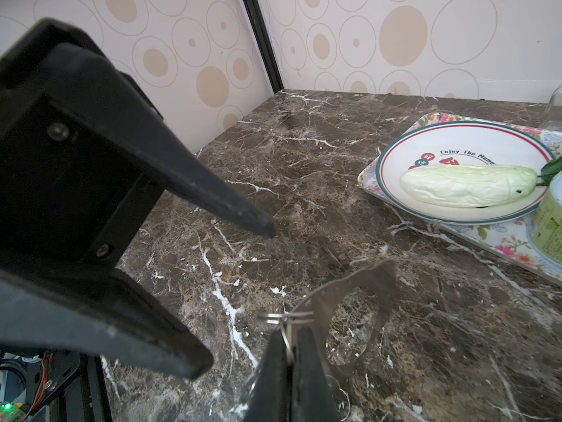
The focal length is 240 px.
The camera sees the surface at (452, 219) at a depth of 26cm.
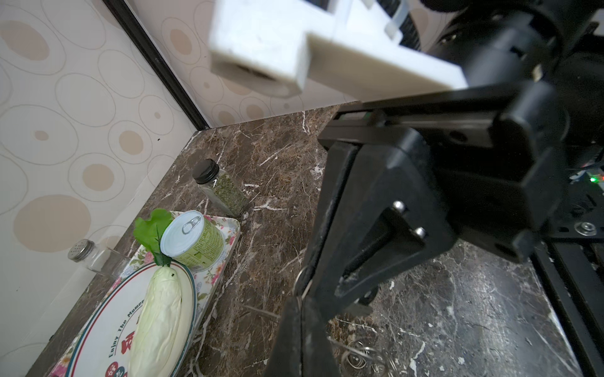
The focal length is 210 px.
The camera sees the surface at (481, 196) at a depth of 8cm.
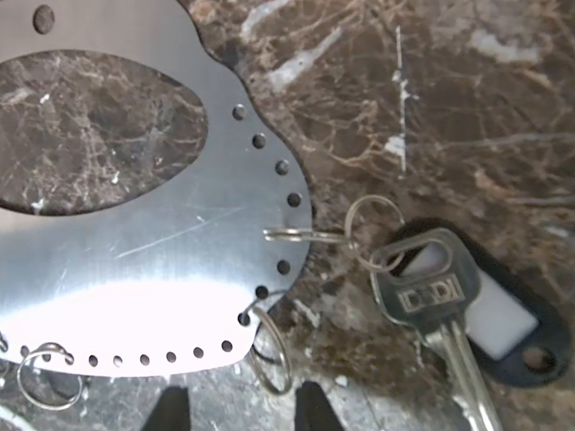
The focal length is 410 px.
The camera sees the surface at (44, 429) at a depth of 15cm.
